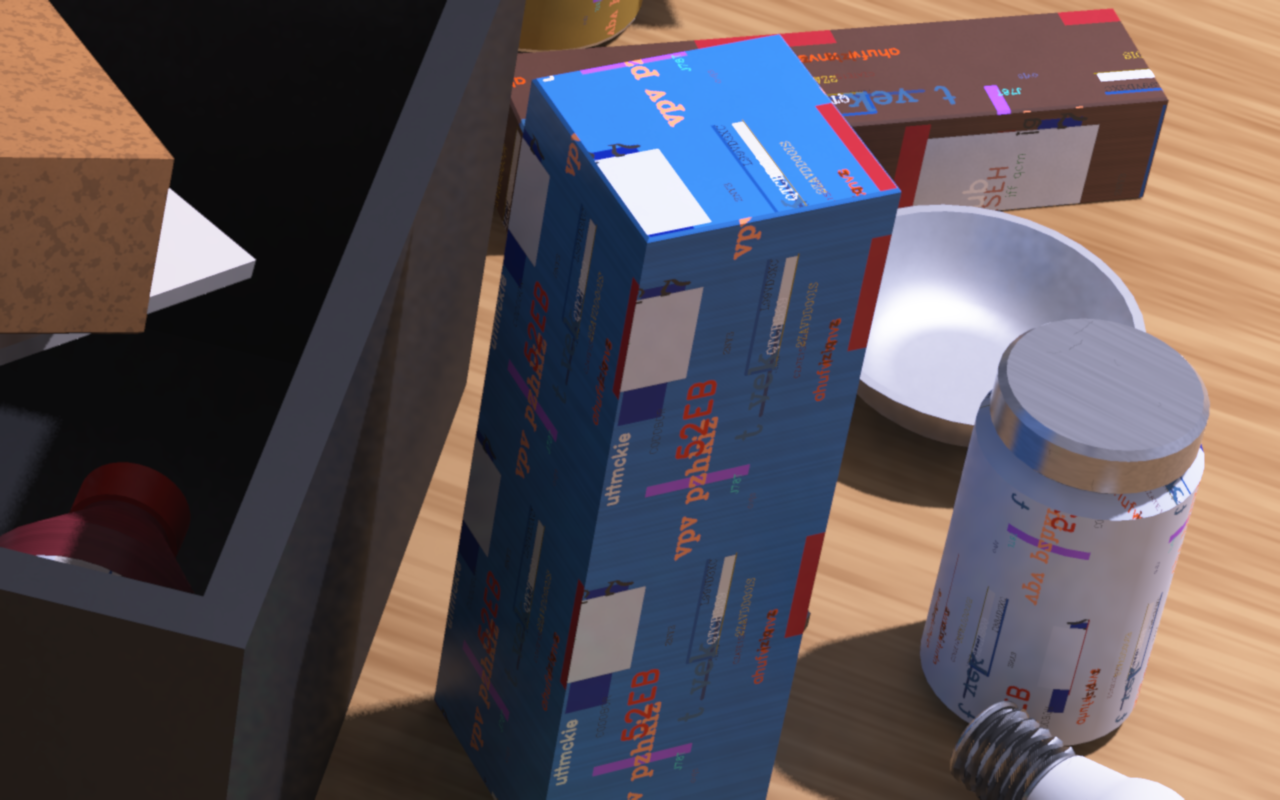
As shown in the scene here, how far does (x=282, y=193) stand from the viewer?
134.8cm

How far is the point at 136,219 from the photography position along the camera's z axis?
1.142 metres

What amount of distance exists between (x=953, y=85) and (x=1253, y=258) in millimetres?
107

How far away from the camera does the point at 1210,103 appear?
1.546 metres

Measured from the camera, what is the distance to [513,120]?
56.31 inches

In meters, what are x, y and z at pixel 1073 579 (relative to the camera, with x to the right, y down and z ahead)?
(0.112, 0.046, 1.267)

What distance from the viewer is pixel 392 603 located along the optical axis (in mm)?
1322

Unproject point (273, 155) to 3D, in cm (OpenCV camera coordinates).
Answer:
(-10.0, -6.7, 134.0)

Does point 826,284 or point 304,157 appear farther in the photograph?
point 304,157

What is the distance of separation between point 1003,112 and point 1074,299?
65 millimetres

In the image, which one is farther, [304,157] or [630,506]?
[304,157]

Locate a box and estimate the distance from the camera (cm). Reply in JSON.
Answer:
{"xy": [661, 425], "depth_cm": 116.5}

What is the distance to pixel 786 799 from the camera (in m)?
1.286

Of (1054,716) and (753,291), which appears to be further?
(1054,716)

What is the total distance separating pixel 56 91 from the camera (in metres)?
1.158

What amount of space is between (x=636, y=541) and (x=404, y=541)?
0.154 meters

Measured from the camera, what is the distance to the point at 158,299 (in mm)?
1210

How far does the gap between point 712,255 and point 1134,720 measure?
25.6cm
